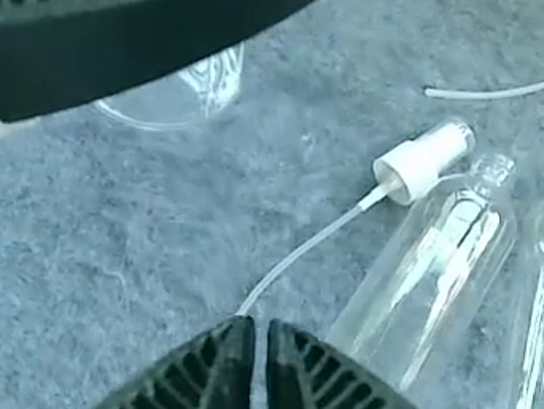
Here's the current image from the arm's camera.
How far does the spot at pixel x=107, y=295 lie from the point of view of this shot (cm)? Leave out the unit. 28.5
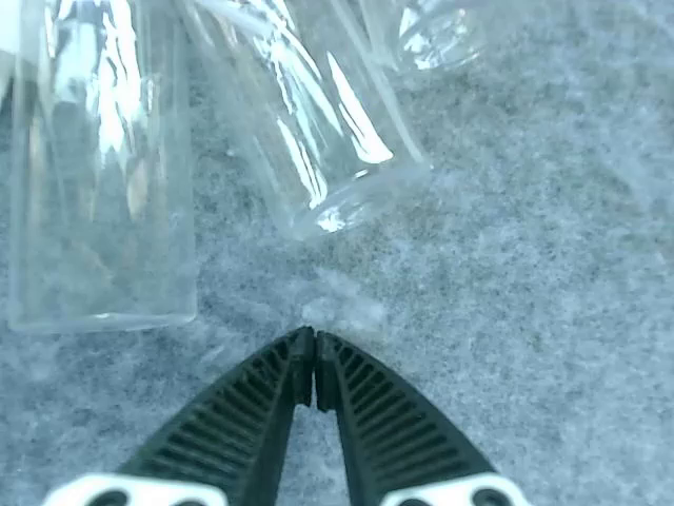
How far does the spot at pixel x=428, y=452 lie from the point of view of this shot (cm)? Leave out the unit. 8.5
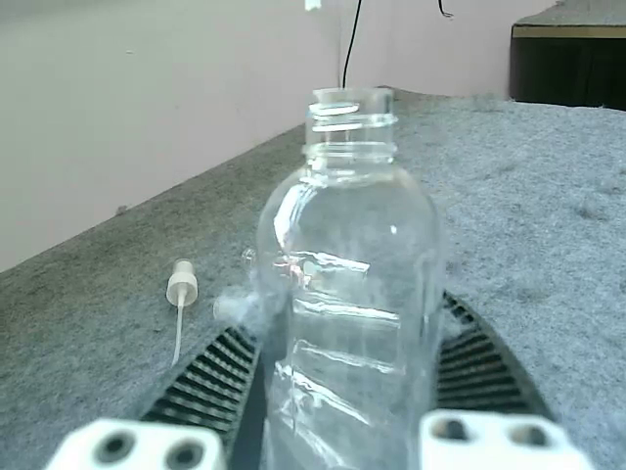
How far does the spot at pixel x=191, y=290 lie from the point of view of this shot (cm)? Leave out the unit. 33.6
